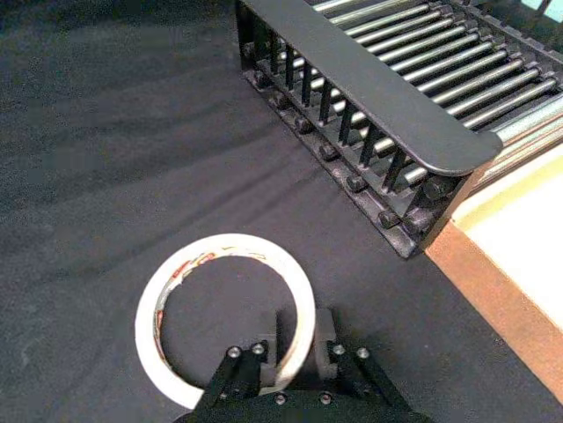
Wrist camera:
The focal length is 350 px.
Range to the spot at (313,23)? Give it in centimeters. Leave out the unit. 19.1
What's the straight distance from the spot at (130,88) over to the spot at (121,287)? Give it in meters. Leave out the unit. 0.187
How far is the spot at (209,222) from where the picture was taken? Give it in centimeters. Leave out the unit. 22.2
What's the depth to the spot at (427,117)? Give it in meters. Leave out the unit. 0.147
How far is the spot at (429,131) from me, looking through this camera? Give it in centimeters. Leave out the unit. 14.3
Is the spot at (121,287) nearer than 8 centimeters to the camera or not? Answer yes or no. No
